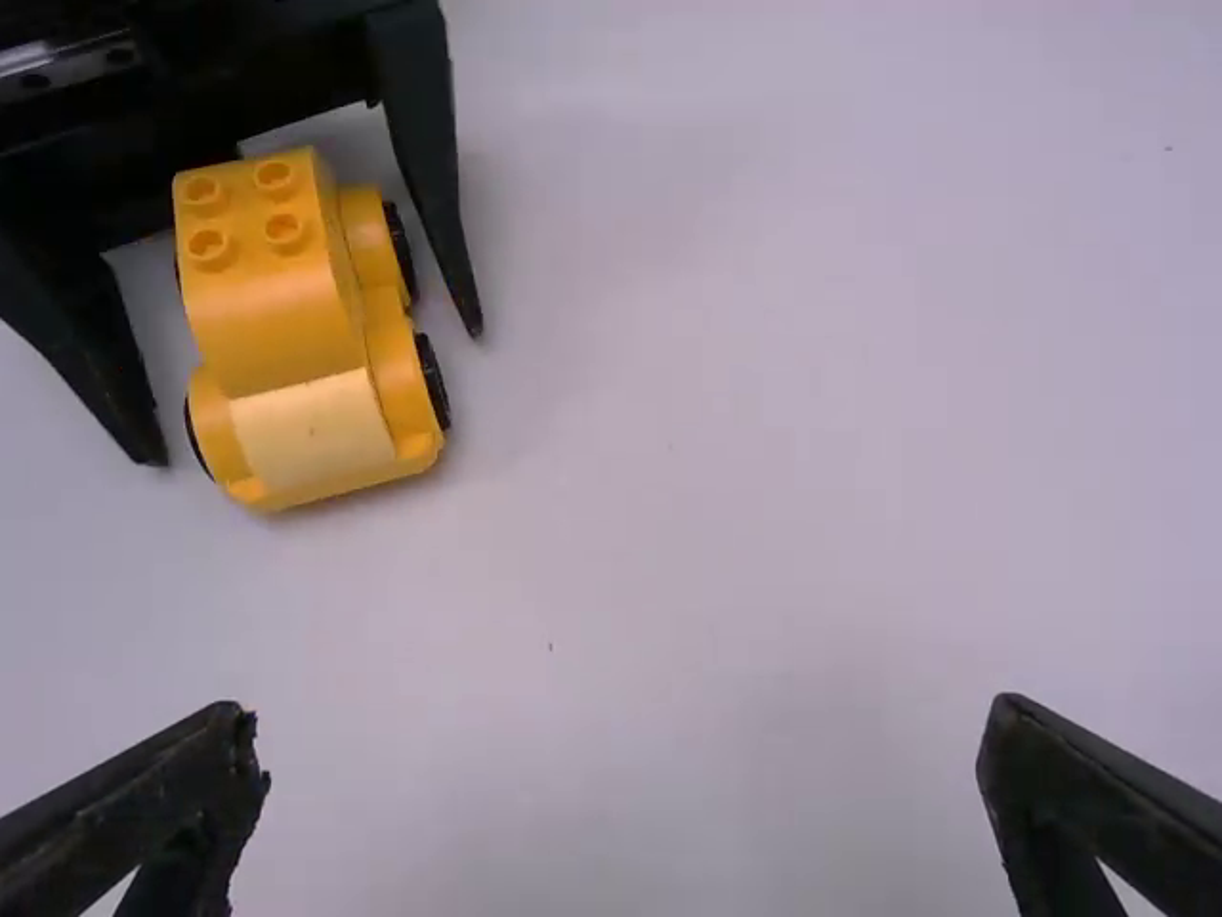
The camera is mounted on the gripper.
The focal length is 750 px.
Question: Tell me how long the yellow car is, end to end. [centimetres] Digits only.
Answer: 8.0

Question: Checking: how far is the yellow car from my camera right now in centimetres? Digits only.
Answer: 16.2

